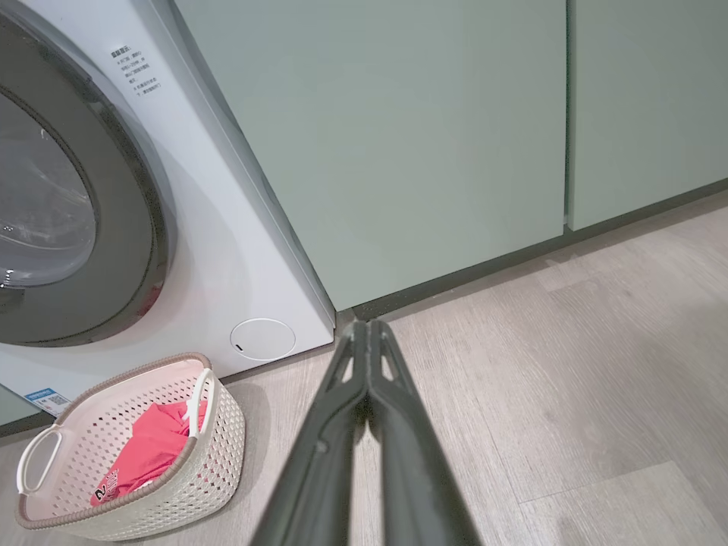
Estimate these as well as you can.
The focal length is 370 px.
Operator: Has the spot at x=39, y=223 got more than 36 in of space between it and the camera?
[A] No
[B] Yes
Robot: A
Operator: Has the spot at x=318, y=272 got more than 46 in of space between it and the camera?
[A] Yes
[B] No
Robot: B
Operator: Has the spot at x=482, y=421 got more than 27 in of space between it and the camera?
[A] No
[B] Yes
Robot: A
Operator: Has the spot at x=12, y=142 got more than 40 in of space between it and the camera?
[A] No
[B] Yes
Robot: A
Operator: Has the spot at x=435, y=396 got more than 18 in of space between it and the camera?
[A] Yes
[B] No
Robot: A
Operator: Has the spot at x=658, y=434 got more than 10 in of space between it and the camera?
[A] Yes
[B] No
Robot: A
